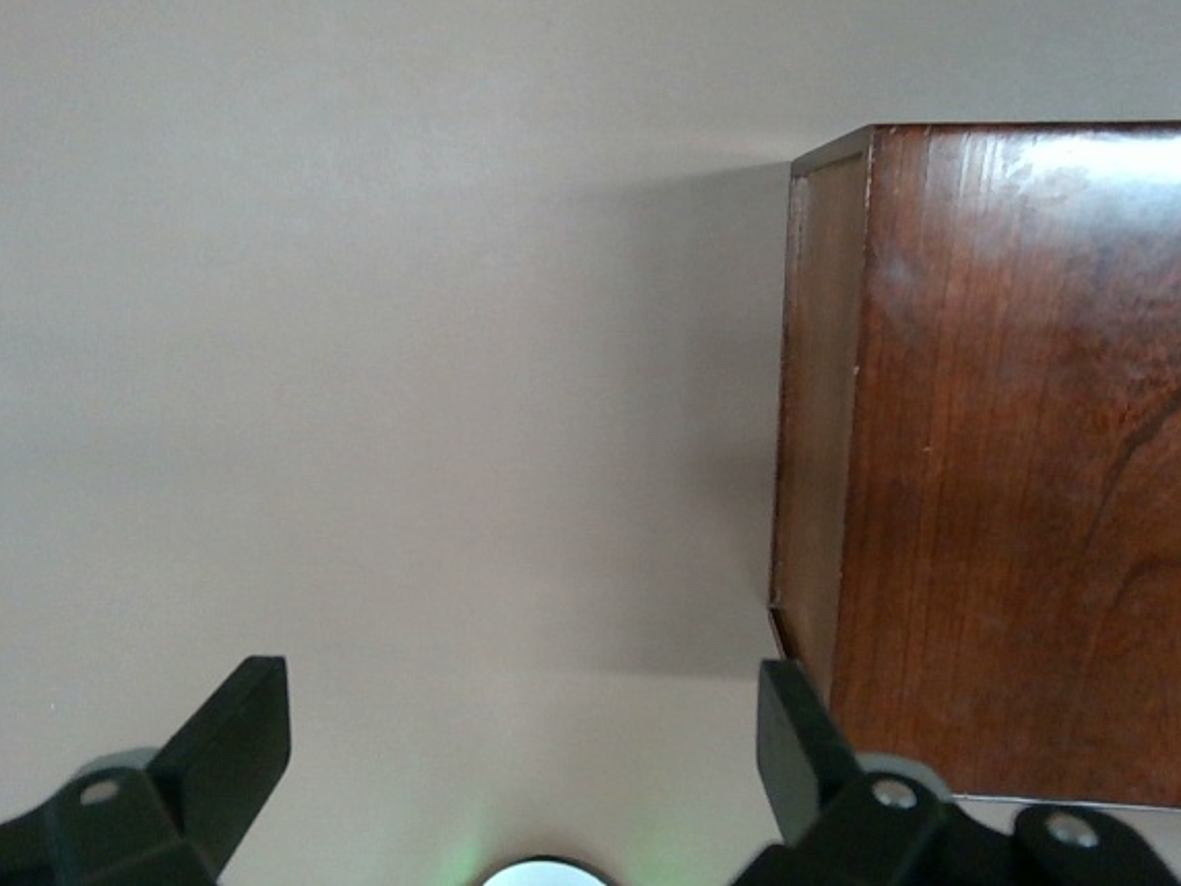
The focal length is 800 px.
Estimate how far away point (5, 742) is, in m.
0.730
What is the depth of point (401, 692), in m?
0.681
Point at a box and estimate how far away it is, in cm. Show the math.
Location: (1020, 453)
Opposite edges: (997, 124), (997, 792)
Size in pixels = 792 − 124 = 668 px
Actual size ≈ 33.7 cm
Distance from the camera = focal length × actual size / size in pixels = 800 × 33.7 / 668 = 40.4 cm
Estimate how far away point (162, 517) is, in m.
0.668
